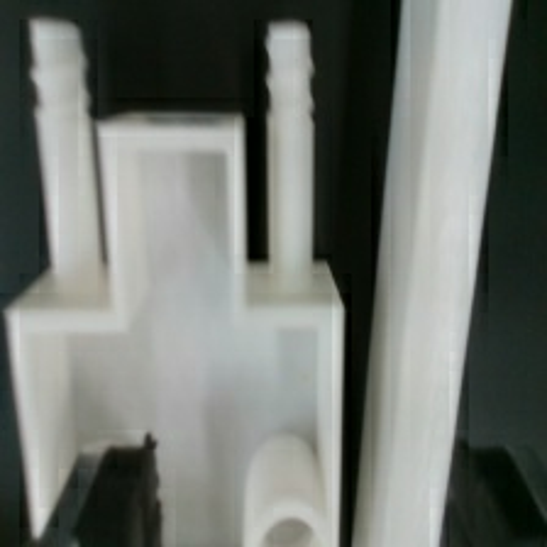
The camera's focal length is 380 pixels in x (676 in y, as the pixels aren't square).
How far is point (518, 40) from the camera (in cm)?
13.8
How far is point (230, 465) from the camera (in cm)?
15.8
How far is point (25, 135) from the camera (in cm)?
13.4
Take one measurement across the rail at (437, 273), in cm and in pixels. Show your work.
Real size: about 3.3 cm
Opposite edges: (379, 268), (474, 277)
Size in the image = sqrt((474 - 379)^2 + (277 - 268)^2) = 95 px
